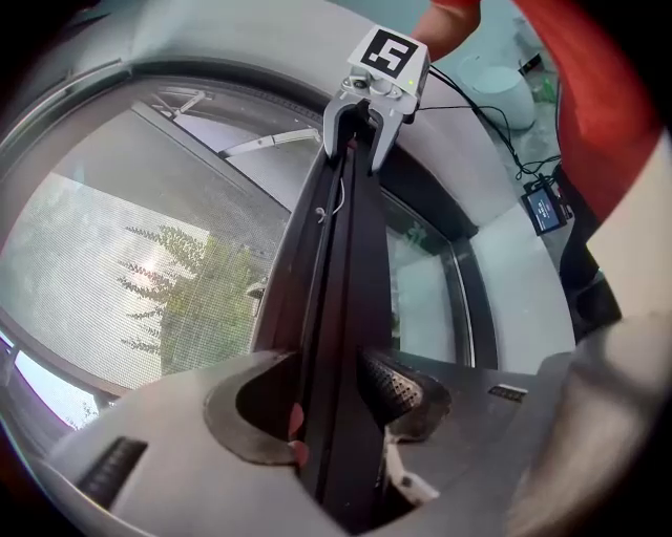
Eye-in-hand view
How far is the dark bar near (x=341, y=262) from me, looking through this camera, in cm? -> 13.0
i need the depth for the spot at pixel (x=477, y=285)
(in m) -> 0.500
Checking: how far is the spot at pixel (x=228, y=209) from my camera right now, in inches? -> 16.9
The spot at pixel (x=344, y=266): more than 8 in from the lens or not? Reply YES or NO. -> NO
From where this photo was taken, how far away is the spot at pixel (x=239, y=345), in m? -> 0.372
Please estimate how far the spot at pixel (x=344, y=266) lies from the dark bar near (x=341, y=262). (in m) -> 0.004
